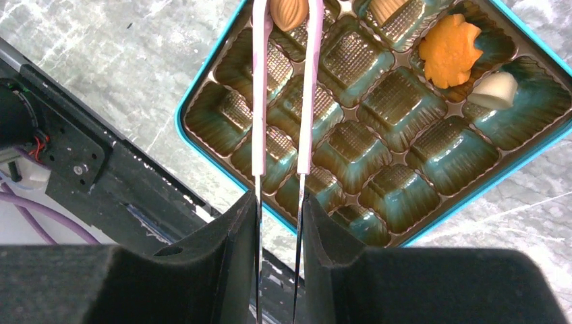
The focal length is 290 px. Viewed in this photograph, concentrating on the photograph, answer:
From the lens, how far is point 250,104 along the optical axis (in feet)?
0.77

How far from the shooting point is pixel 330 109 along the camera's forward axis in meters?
0.23

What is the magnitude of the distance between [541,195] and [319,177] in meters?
0.17

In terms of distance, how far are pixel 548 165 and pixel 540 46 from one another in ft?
0.38

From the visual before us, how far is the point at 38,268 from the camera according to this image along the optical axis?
32mm

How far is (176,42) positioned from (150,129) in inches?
3.45

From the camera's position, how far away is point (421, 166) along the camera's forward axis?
225mm

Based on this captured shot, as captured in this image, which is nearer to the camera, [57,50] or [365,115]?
[365,115]

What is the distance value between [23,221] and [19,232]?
2.2 cm

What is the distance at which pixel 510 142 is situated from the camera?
0.17 m

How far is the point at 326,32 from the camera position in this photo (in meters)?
0.20

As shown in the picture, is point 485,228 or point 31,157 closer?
point 485,228

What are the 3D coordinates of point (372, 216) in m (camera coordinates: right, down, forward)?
(0.069, 0.048, 0.250)

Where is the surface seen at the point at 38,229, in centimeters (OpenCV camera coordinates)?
(-31.4, 8.6, 35.8)

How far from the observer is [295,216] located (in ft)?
0.72

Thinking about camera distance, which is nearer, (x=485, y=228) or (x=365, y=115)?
(x=365, y=115)

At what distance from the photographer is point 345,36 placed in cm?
20.2

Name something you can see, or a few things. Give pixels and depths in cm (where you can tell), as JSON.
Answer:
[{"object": "teal tin", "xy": [204, 71], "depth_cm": 18.8}, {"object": "orange flower cookie", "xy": [450, 50], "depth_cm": 17.5}, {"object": "tan ribbed cookie", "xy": [289, 12]}]
